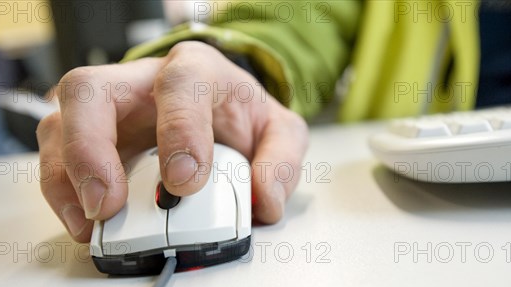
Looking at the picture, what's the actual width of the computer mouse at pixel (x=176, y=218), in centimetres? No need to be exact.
7cm.
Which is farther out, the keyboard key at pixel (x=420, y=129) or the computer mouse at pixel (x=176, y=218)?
The keyboard key.
